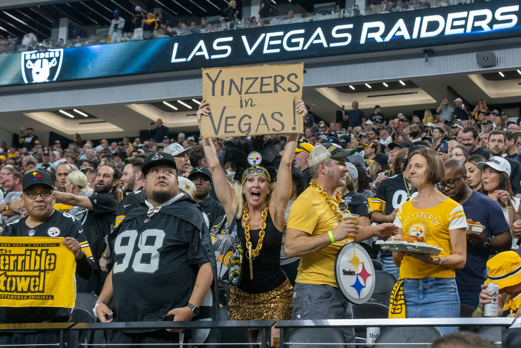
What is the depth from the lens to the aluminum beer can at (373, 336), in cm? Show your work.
Edges: (371, 327), (371, 344)
Real size parallel to the image plane: about 9.1 cm
Apparent size = 344 - 327 = 17 px
Focal length: about 630 px
Depth = focal length * real size / apparent size = 630 * 9.1 / 17 = 337.2 cm
